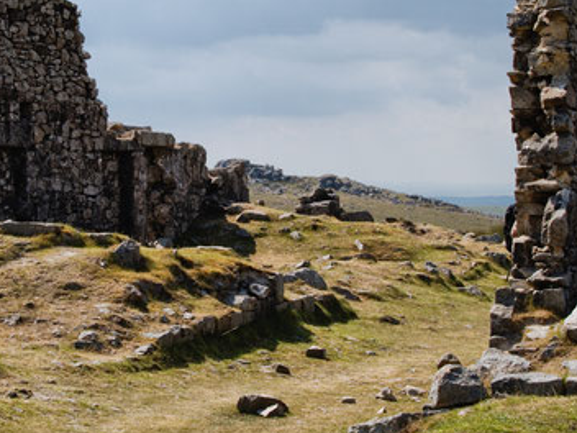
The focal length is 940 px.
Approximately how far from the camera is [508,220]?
33.6 m

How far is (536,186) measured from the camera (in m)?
17.9

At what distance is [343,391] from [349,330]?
5831 mm

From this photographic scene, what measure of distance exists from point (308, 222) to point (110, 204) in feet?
24.9

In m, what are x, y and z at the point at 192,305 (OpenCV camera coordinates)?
(-1.77, 1.64, 17.35)

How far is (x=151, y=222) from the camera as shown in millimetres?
32768

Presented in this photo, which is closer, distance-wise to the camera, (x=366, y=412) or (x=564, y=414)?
(x=564, y=414)

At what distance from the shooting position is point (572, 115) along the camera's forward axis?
704 inches

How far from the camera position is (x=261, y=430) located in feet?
36.6

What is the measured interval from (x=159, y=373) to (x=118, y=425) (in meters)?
3.06

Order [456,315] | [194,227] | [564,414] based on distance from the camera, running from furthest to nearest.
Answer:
[194,227]
[456,315]
[564,414]

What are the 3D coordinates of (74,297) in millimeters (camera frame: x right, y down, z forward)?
(-3660, 1394, 15997)

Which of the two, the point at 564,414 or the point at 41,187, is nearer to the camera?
the point at 564,414

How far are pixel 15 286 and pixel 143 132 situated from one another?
53.3 feet

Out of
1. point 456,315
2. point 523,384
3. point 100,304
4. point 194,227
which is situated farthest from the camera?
point 194,227

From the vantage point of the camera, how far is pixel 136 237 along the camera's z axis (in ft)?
101

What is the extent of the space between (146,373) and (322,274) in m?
12.1

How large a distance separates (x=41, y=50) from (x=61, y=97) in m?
1.57

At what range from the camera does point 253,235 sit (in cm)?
3331

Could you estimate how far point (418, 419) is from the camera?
944 centimetres

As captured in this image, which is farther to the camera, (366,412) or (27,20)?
(27,20)

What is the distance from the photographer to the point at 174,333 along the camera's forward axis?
1531 centimetres

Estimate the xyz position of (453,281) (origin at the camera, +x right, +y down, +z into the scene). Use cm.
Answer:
(475, 186, 2815)
